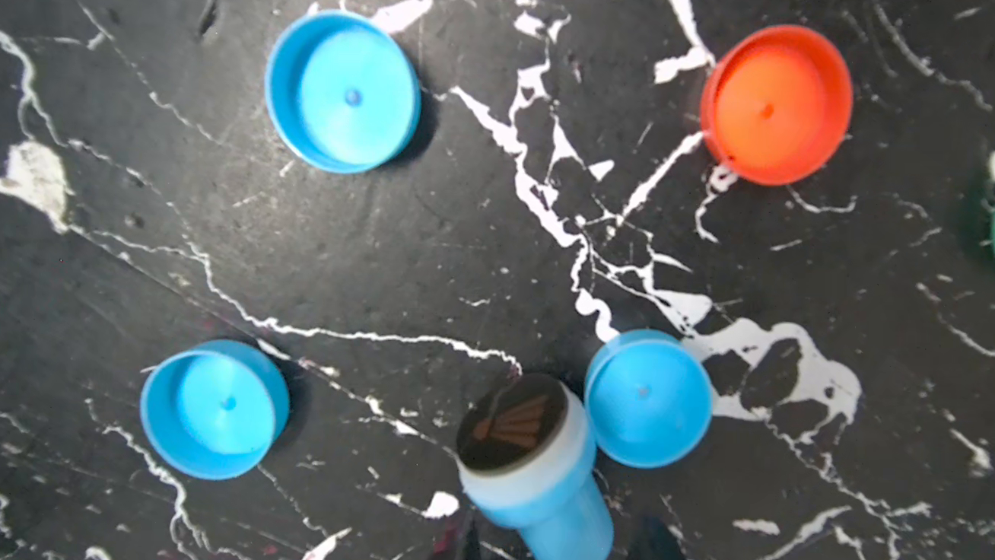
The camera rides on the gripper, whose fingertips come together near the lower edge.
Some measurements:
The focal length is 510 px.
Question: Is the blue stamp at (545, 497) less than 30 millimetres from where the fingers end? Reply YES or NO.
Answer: YES

